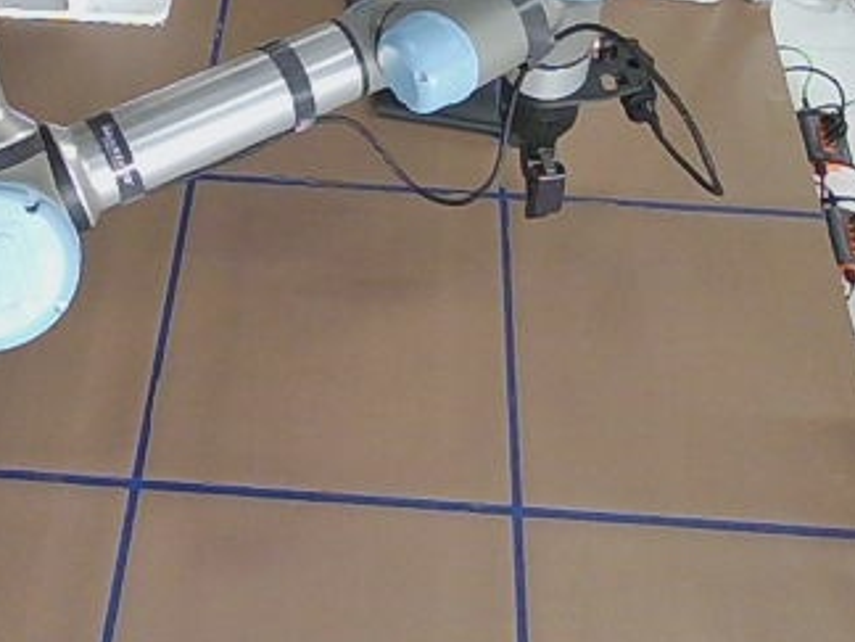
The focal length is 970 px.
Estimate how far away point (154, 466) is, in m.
1.032
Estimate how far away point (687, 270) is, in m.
1.181
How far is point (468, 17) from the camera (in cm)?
74.7
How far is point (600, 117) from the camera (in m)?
1.314
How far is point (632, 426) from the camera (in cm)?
105.8
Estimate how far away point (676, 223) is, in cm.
121.5
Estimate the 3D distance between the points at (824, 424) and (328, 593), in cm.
56.9
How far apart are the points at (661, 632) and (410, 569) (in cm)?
24.5
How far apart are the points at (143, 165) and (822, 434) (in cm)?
78.7
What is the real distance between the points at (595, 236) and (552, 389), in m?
0.219
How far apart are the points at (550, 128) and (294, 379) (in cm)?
40.6
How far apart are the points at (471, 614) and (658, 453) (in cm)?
27.0
